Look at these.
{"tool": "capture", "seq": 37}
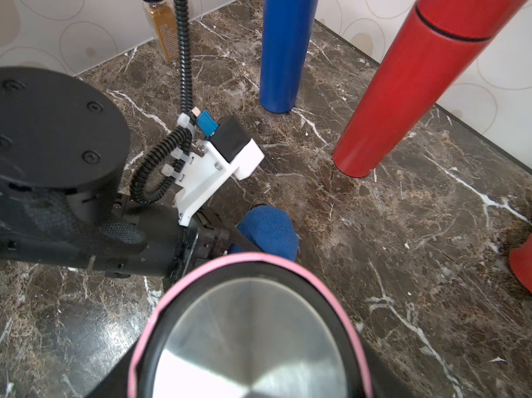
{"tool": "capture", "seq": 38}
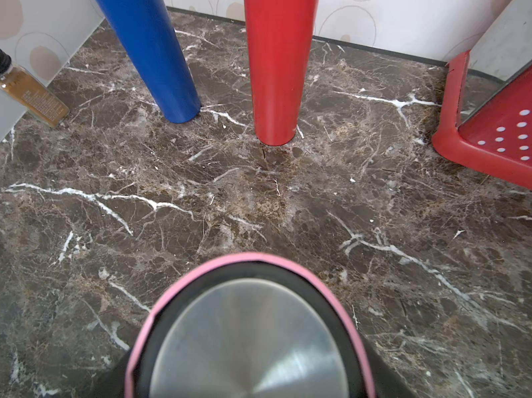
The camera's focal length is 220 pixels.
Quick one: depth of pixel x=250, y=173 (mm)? About 325 millimeters.
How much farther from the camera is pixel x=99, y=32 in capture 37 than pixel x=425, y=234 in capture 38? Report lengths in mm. 131 millimeters.
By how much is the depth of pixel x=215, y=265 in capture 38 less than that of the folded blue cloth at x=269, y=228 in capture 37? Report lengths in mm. 160 millimeters.
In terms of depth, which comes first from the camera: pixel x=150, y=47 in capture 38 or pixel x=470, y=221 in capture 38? Pixel x=150, y=47 in capture 38.
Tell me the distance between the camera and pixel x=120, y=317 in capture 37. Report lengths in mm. About 247 millimeters.
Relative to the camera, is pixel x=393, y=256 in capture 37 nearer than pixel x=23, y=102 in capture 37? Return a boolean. False
